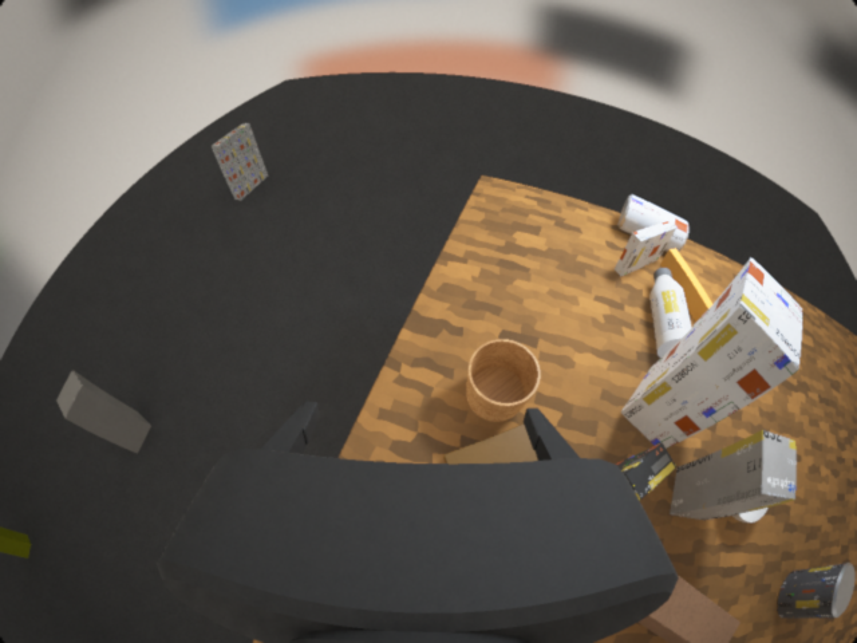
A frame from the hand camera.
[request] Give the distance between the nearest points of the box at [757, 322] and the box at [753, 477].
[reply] 3.3 centimetres
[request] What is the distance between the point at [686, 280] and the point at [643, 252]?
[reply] 9.0 centimetres
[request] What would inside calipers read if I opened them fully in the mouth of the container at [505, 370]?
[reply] 6.6 centimetres
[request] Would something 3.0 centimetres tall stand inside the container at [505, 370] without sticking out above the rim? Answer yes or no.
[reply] Yes
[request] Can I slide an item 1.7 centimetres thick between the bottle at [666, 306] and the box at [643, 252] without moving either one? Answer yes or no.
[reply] Yes
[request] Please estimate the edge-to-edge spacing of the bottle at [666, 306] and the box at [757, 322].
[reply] 2.0 centimetres
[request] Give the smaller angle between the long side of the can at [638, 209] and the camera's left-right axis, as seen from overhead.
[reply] 30 degrees
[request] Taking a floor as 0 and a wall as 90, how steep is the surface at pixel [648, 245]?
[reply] 89 degrees
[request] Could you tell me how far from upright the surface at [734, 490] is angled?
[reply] 0 degrees
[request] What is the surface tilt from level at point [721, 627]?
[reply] 0 degrees
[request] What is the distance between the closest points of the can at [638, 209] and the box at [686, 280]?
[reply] 1.5 centimetres
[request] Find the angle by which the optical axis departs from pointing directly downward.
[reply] 34 degrees
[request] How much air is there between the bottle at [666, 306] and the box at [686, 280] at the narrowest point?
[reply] 2.9 centimetres
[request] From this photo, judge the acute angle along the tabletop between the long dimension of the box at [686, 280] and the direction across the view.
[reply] 81 degrees
